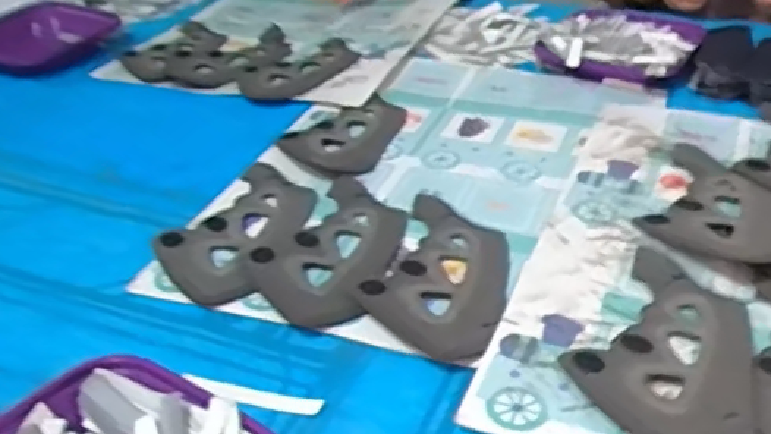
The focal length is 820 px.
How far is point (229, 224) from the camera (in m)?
0.734
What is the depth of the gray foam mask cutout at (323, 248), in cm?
70.7
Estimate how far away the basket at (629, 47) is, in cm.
101.0
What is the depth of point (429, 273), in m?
0.666
